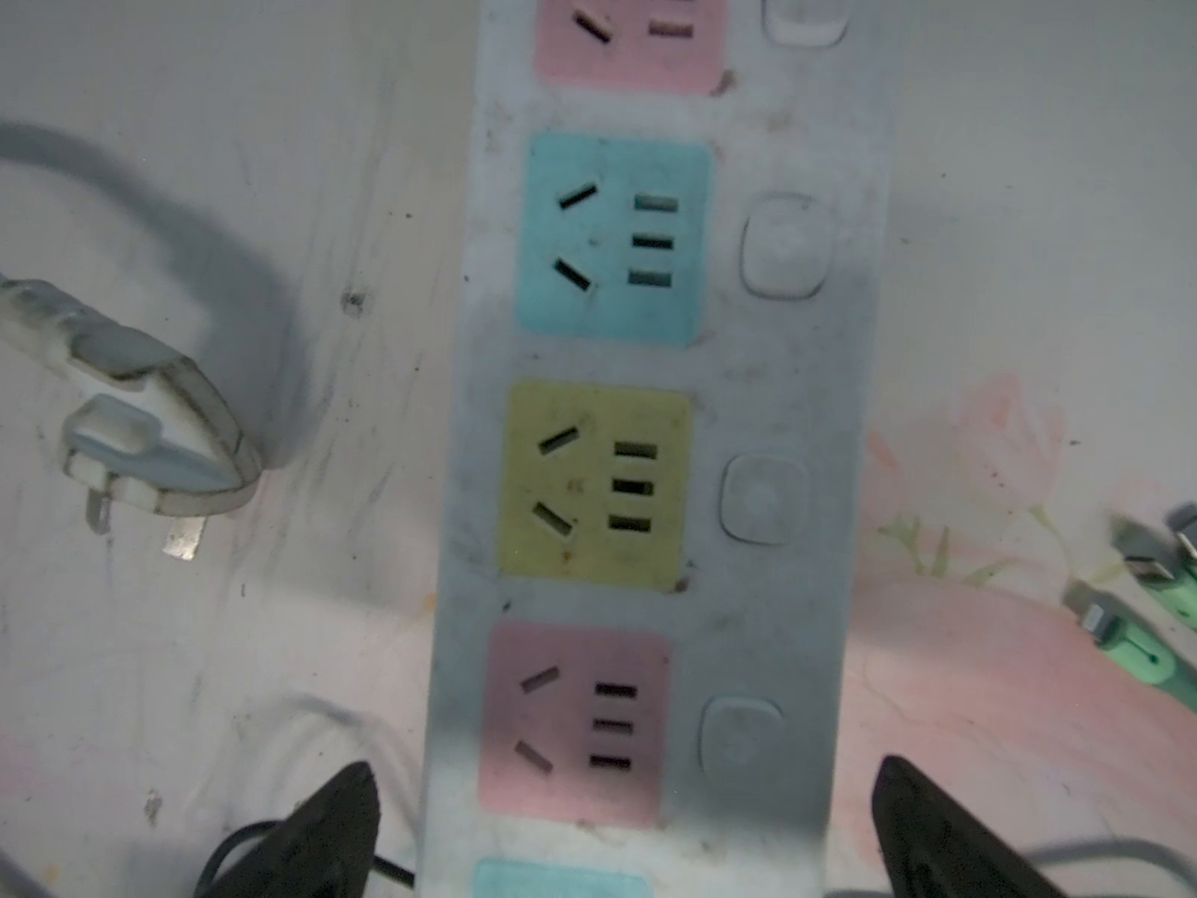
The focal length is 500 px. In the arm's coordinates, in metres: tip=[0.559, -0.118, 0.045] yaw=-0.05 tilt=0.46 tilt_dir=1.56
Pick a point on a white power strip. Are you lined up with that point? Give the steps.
White power strip: pixel (652, 466)
Spot straight below the gripper: (616, 783)
Error right in the picture ≈ 0.006 m
Error up in the picture ≈ 0.054 m
Picture right, in the arm's axes = (cos(yaw), sin(yaw)) = (cos(-0.05), sin(-0.05)) = (0.999, -0.050)
Picture up, in the arm's axes = (-sin(yaw), cos(yaw)) = (0.050, 0.999)
Move = error right × picture right + error up × picture up = 0.006 × (0.999, -0.050) + 0.054 × (0.050, 0.999) = (0.009, 0.054) m
Goal = tip + move = (0.559, -0.118) + (0.009, 0.054) = (0.568, -0.064) m
Length of the move = √(0.009² + 0.054²) = 0.055 m
Lined up (within 0.02 m)? 0.055 ≥ 0.02, so no
